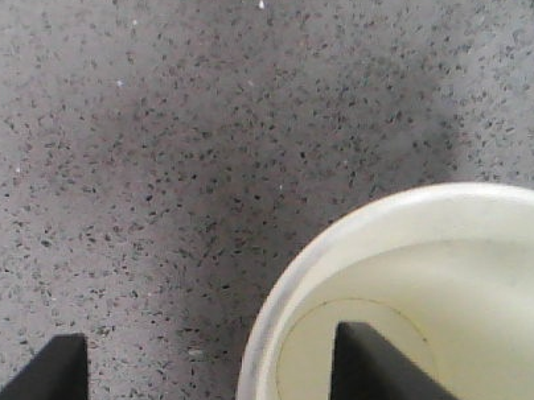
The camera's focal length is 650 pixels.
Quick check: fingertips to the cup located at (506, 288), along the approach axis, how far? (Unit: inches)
1.7 inches

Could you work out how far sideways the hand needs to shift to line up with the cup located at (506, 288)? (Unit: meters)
right: 0.076 meters

